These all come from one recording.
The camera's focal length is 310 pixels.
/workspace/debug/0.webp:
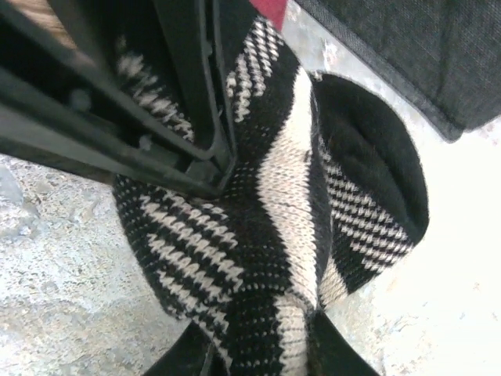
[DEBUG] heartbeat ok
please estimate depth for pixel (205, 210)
about 6.8cm
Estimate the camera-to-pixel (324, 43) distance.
about 17.1cm
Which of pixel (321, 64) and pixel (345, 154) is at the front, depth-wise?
pixel (345, 154)
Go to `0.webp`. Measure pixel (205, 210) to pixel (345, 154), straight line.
about 7.1cm
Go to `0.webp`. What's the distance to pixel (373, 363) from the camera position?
about 11.0cm
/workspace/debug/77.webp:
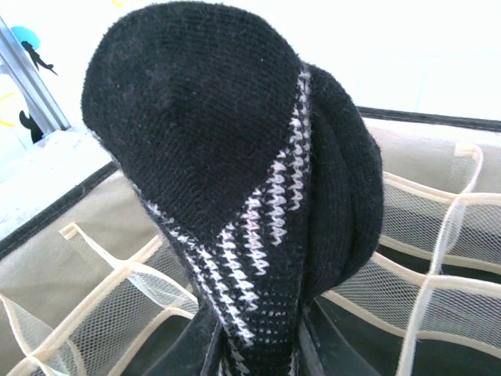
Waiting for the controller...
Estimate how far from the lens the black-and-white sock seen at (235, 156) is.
about 6.1cm
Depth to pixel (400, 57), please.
about 28.9cm
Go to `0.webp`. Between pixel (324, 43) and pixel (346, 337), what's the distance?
about 14.8cm
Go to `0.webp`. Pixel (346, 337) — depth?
about 11.0cm
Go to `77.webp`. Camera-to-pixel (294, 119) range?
about 6.1cm
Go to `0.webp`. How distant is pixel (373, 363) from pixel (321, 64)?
about 14.1cm
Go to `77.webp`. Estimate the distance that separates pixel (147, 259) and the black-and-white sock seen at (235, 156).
about 15.8cm
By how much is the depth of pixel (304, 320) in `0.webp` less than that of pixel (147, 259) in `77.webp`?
13.3cm
